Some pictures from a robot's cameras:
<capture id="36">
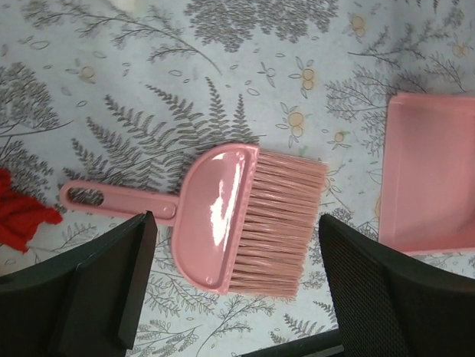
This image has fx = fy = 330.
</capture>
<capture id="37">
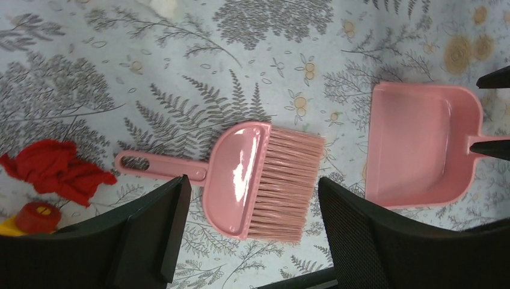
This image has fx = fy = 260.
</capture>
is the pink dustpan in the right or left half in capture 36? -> Right
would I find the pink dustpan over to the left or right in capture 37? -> Right
